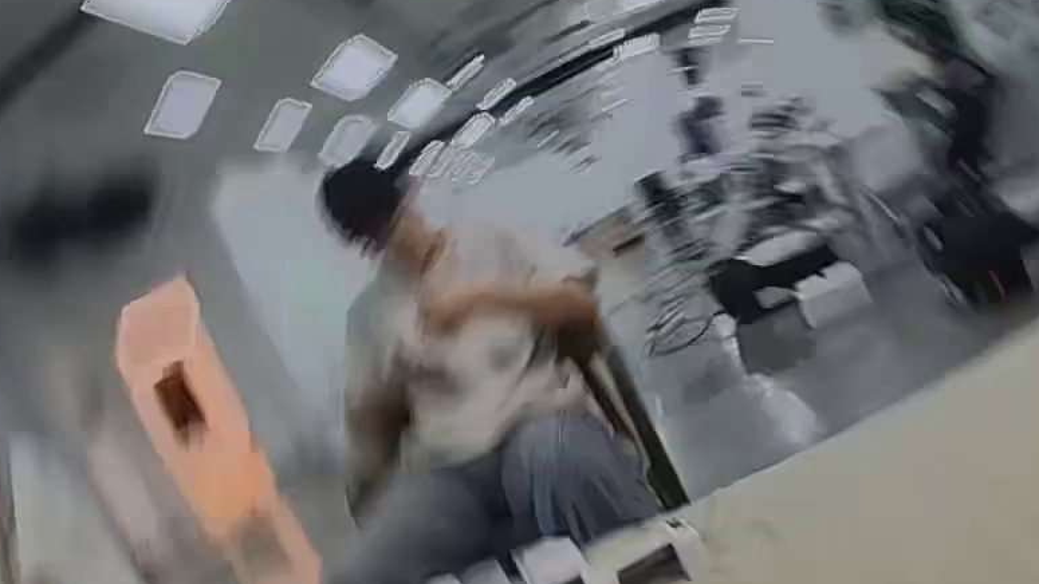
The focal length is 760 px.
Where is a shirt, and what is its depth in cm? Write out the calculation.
Location: (476, 378)
Edges: (469, 228), (469, 460)
Size in the image = 460 - 228 = 232 px
Actual size ≈ 50.3 cm
Depth = focal length * actual size / size in the image = 760 * 50.3 / 232 = 164.8 cm
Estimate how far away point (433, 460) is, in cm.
151.2
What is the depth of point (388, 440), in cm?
167.7
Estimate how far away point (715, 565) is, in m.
0.815
